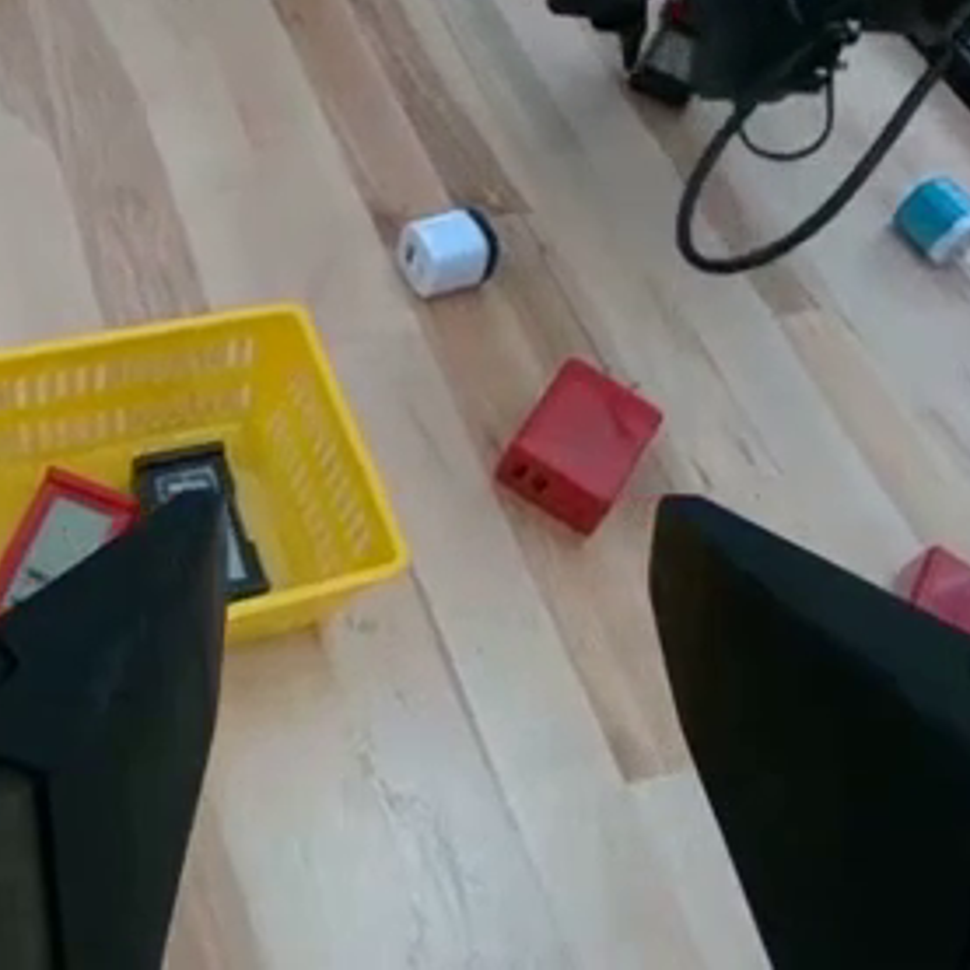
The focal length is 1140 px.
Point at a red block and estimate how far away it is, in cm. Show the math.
Pixel: (590, 428)
Endpoints: (540, 507), (619, 383)
Size in the image = sqrt((619 - 540)**2 + (507 - 383)**2) = 147 px
Real size ~ 6.1 cm
Distance = focal length * real size / size in the image = 1140 * 6.1 / 147 = 47.3 cm
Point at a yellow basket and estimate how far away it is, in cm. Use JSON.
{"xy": [82, 404], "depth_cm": 41.1}
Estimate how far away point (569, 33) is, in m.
0.654
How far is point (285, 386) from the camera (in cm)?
42.8
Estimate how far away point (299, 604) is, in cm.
35.8
